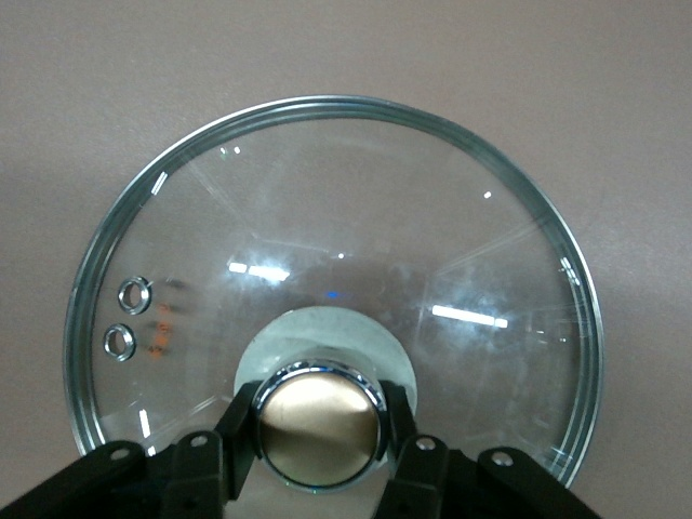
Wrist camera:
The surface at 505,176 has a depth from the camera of nineteen centimetres.
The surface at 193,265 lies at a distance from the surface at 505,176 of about fifteen centimetres.
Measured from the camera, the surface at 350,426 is thirteen centimetres away.
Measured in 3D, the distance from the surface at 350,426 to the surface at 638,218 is seventeen centimetres.
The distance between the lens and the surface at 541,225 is nineteen centimetres.
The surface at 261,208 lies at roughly nineteen centimetres from the camera.
